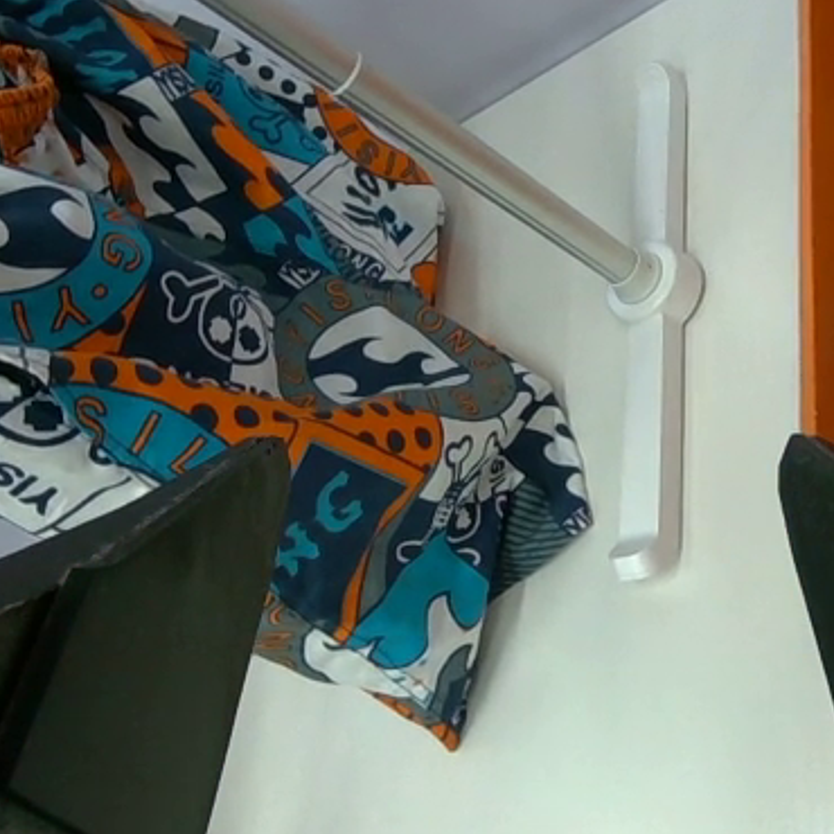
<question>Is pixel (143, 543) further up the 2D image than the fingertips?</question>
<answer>no</answer>
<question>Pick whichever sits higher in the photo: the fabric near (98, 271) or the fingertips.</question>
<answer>the fabric near (98, 271)</answer>
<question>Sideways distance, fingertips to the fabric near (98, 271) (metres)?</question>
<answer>0.203 metres left</answer>
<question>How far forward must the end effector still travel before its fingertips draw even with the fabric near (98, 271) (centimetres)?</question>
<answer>roughly 20.6 centimetres</answer>
